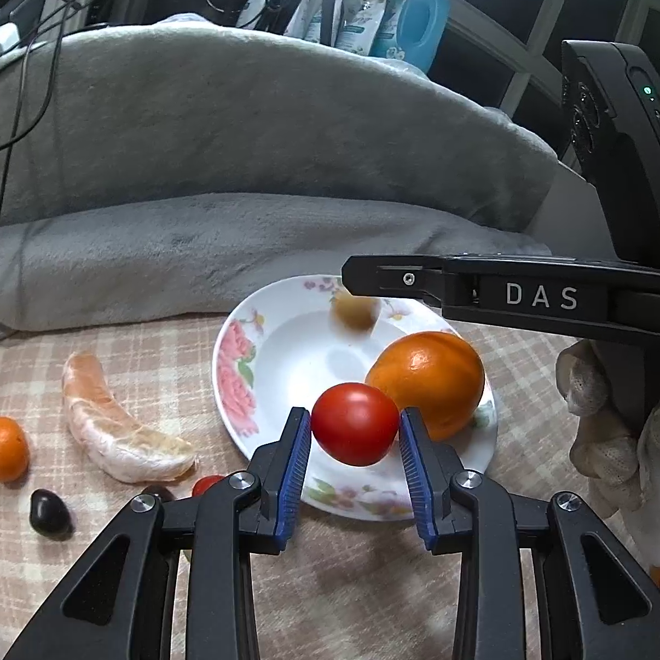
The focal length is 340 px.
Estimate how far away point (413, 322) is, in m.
0.254
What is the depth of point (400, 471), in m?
0.175
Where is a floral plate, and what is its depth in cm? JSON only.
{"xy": [278, 352], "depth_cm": 20.9}
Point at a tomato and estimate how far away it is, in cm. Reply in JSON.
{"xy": [354, 419], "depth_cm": 11.1}
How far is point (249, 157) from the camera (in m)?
0.214
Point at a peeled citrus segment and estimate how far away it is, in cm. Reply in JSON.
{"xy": [126, 449], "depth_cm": 12.3}
